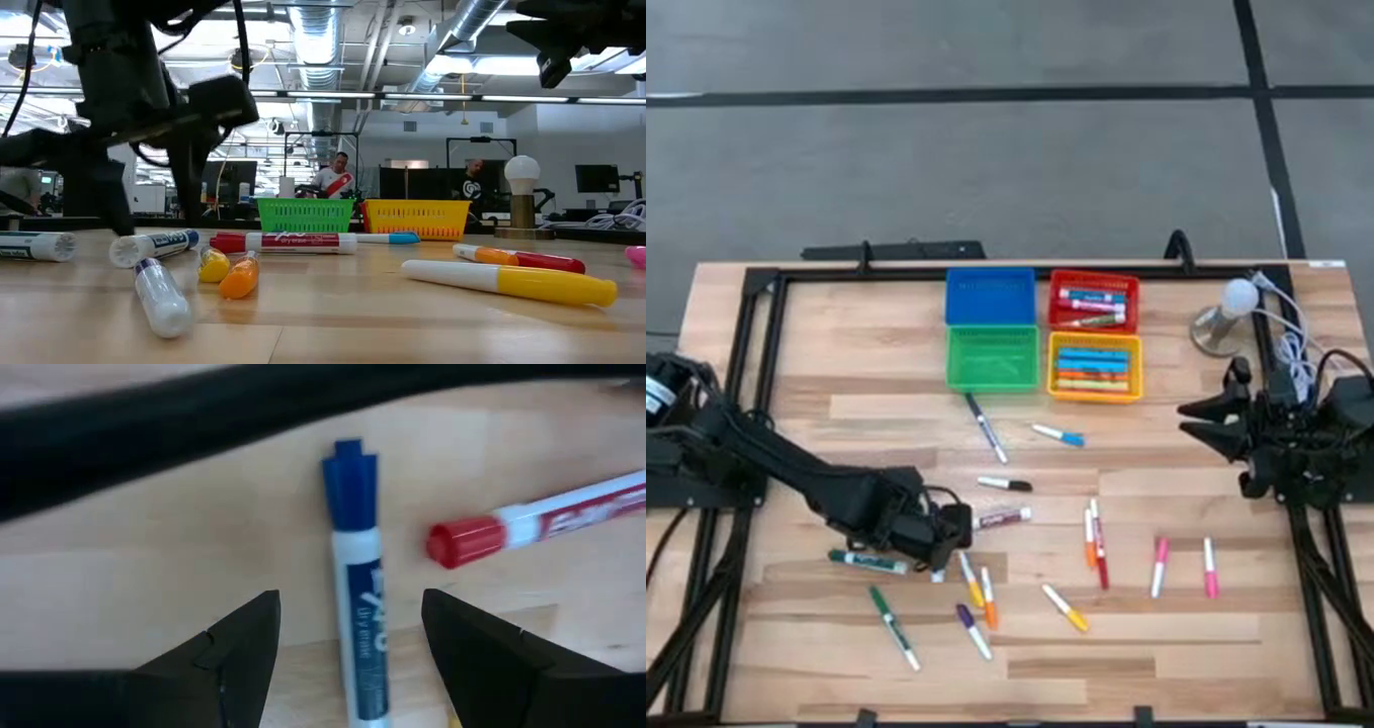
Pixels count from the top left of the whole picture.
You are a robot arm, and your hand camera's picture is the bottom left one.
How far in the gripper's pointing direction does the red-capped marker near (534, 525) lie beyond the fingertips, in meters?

0.020 m.

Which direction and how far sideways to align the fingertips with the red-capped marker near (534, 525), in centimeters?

6.8 cm right.

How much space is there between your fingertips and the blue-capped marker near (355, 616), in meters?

0.004 m.

